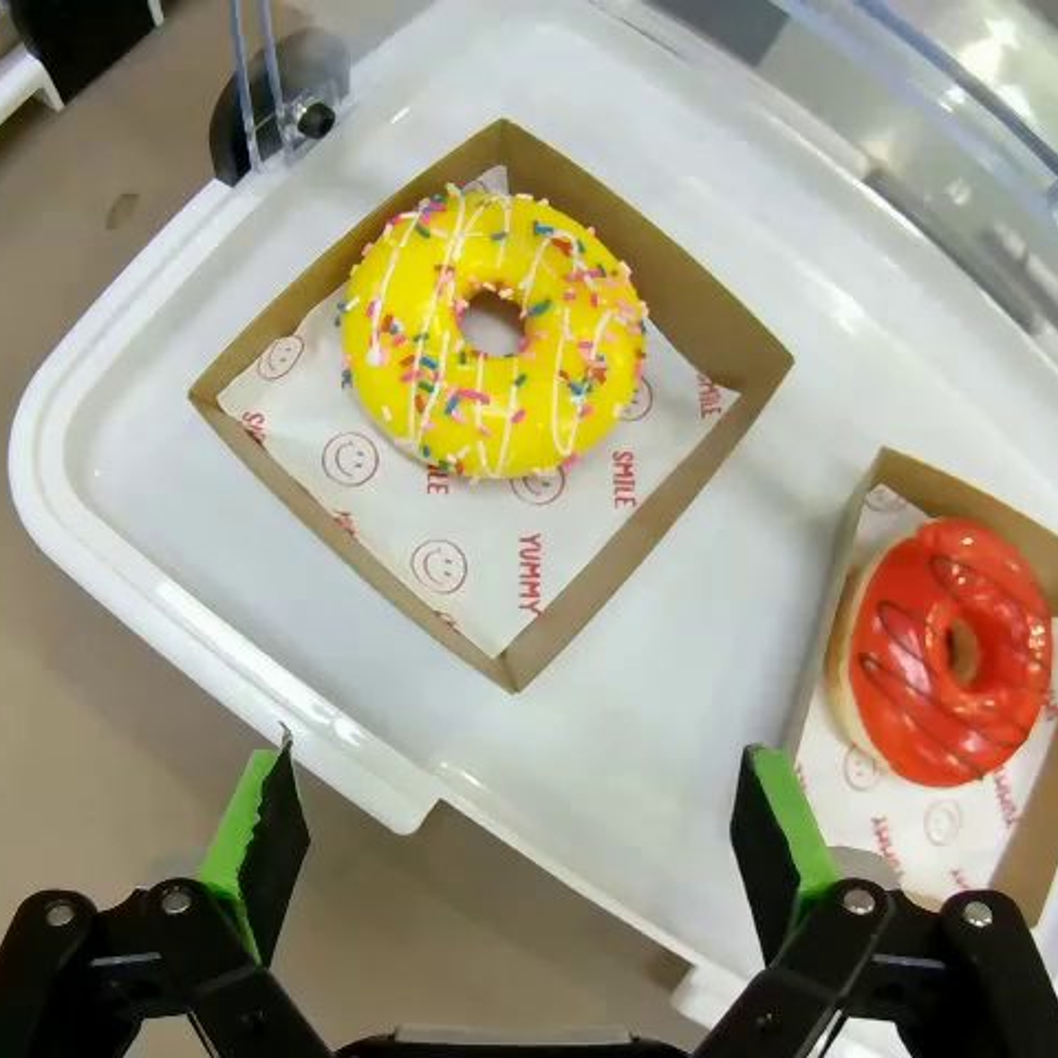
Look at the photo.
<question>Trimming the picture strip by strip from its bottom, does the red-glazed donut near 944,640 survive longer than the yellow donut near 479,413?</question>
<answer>no</answer>
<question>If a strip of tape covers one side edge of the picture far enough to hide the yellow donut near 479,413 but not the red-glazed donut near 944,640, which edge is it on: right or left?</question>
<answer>left</answer>
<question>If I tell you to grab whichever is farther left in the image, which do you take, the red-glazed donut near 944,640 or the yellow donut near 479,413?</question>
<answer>the yellow donut</answer>
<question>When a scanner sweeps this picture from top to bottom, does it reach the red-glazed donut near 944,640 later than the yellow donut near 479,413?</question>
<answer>yes</answer>
